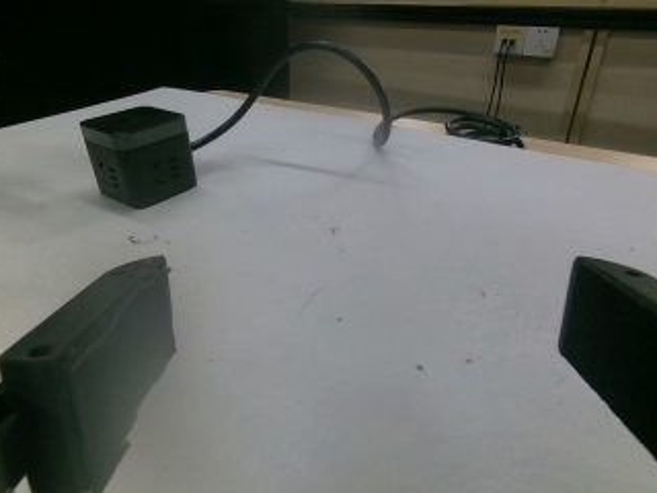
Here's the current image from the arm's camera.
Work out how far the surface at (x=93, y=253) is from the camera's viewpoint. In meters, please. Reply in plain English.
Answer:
The z-distance from the camera to the surface at (x=93, y=253) is 0.27 m.
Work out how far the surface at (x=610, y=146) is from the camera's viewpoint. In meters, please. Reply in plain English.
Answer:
The z-distance from the camera to the surface at (x=610, y=146) is 1.33 m.
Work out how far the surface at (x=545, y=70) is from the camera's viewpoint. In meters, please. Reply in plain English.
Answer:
The z-distance from the camera to the surface at (x=545, y=70) is 1.31 m.
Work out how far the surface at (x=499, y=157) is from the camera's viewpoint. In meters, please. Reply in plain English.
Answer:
The z-distance from the camera to the surface at (x=499, y=157) is 0.39 m.
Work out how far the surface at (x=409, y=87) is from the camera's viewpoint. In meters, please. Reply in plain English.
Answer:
The z-distance from the camera to the surface at (x=409, y=87) is 1.53 m.
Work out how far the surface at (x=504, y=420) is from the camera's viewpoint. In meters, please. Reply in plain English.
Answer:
The z-distance from the camera to the surface at (x=504, y=420) is 0.17 m.
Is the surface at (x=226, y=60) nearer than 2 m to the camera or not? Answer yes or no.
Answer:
yes
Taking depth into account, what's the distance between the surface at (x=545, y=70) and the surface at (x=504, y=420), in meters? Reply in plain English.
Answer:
The distance from the surface at (x=545, y=70) to the surface at (x=504, y=420) is 1.41 m.
